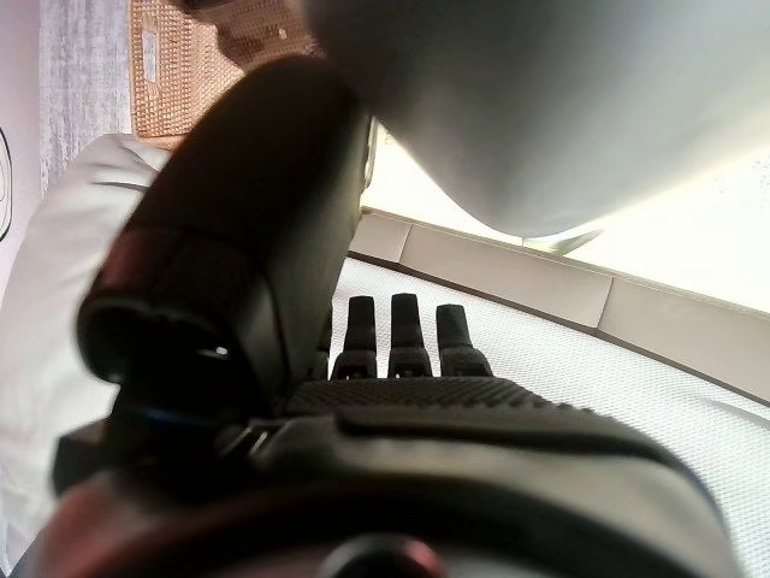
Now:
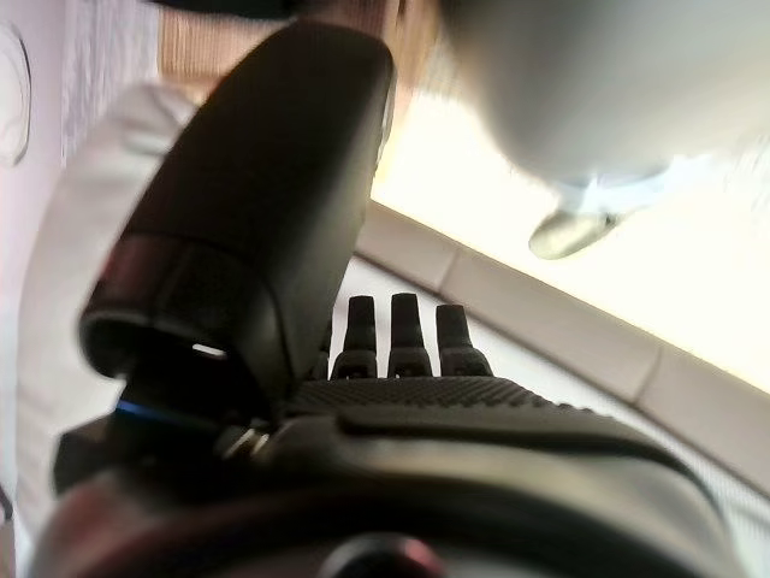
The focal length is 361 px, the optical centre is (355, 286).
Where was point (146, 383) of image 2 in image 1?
on the gripper
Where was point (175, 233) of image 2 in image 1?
on the gripper
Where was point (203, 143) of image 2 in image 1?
on the gripper
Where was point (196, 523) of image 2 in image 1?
on the gripper
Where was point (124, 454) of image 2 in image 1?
on the gripper
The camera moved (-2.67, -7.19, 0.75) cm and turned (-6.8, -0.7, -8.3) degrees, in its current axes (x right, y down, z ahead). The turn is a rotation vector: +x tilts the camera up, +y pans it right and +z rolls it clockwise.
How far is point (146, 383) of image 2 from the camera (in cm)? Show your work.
Match in image 1: it moves with the camera, so can't triangulate
Depth by eye ≈ 5.3 cm
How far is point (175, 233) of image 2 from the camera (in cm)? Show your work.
Match in image 1: it moves with the camera, so can't triangulate
Depth by eye ≈ 5.1 cm
